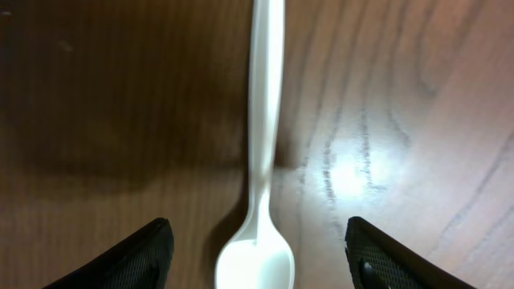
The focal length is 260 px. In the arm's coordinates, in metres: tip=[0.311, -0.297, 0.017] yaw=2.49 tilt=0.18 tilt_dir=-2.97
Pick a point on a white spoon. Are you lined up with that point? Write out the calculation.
White spoon: pixel (255, 260)
Going straight down, the gripper lands at: (247, 203)
Offset right in the image ≈ 0.004 m
Offset up in the image ≈ -0.030 m
Image right, in the arm's axes = (cos(yaw), sin(yaw)) = (cos(2.49), sin(2.49)) = (-0.795, 0.606)
Image up, in the arm's axes = (-sin(yaw), cos(yaw)) = (-0.606, -0.795)
Move = offset right * image right + offset up * image up = 0.004 * (-0.795, 0.606) + (-0.030) * (-0.606, -0.795) = (0.015, 0.026) m
Target = tip + move = (0.311, -0.297) + (0.015, 0.026) = (0.326, -0.271) m
Length of the move = sqrt(0.015^2 + 0.026^2) = 0.030 m
Lined up (within 0.02 m)? 0.030 >= 0.02, so no
